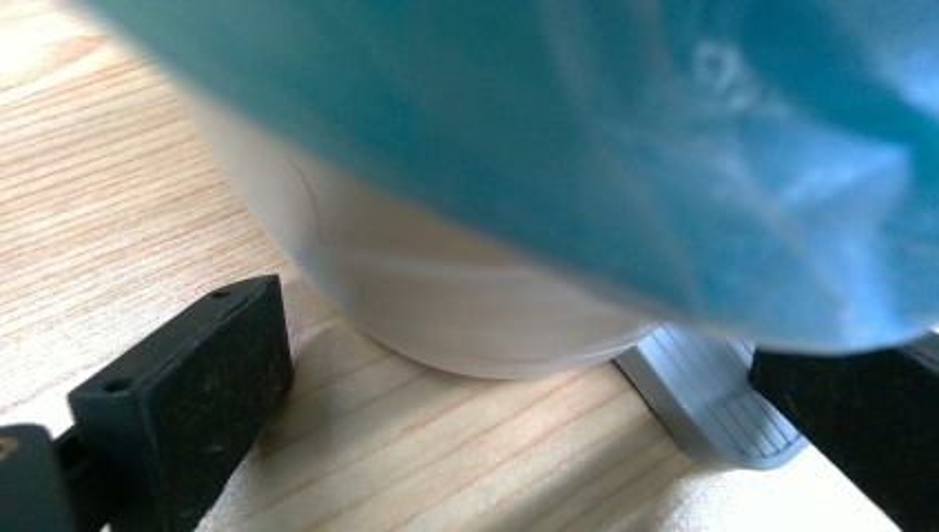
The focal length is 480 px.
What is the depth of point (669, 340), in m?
0.088
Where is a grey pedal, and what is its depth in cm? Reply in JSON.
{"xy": [707, 404], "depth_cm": 8.4}
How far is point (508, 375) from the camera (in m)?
0.095
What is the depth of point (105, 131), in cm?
12.1
